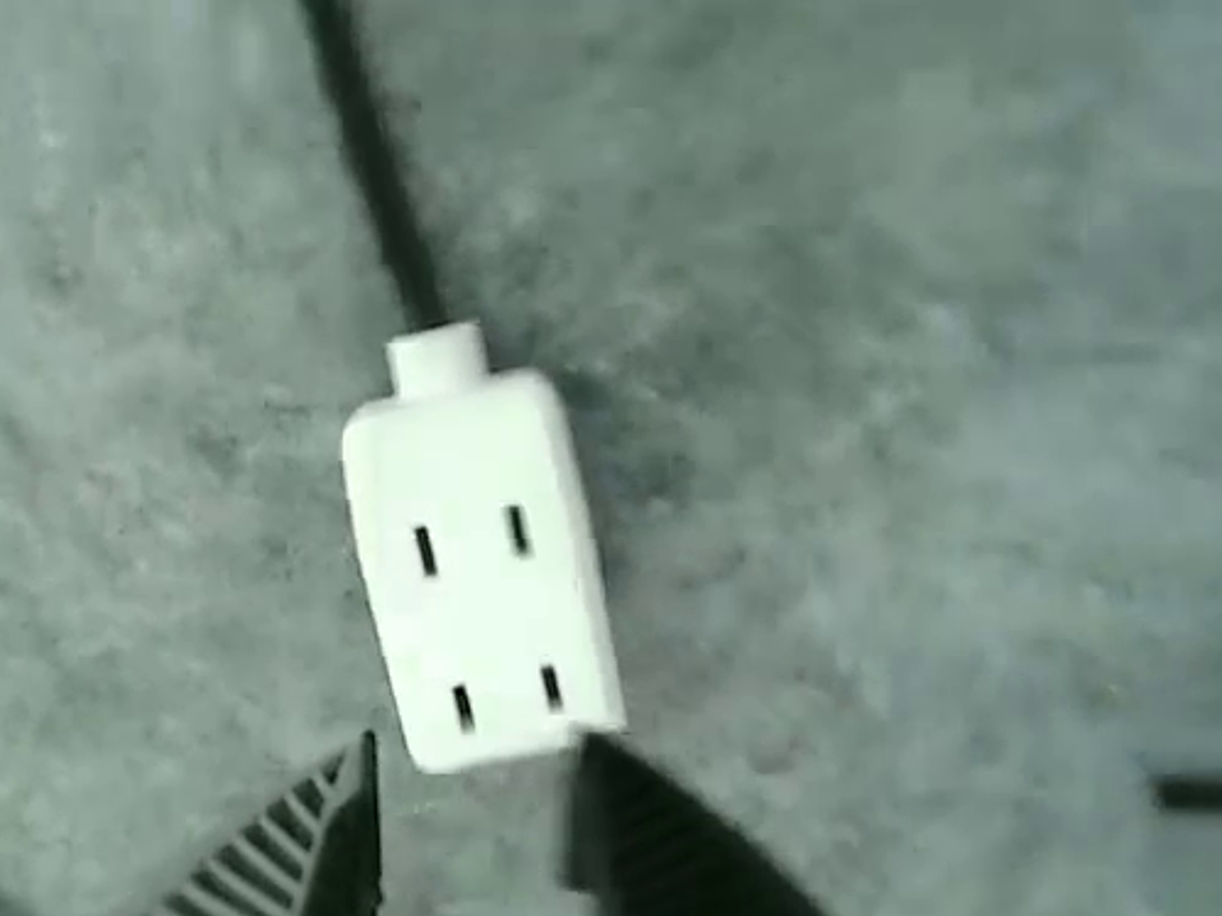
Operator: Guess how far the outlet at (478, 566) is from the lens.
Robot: 137 mm
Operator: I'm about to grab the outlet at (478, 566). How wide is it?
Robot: 29 mm
